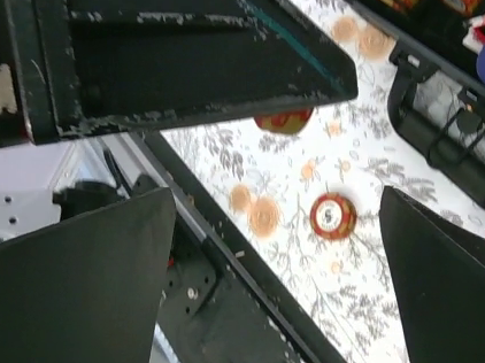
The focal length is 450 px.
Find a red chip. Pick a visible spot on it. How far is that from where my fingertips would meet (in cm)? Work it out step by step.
Where the fingertips would meet: at (275, 200), depth ≈ 14.9 cm
Red chip: at (333, 217), depth ≈ 39.0 cm
Ahead = object depth - fingertip depth = 39.0 - 14.9 = 24.1 cm
Right of the fingertips ≈ 4.7 cm
Down from the fingertips ≈ 4.3 cm
Distance = √(ahead² + right² + down²) = √(24.1² + 4.7² + 4.3²) = 24.9 cm
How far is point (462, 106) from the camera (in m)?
0.352
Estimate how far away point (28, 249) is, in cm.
7.4
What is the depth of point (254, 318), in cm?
42.6
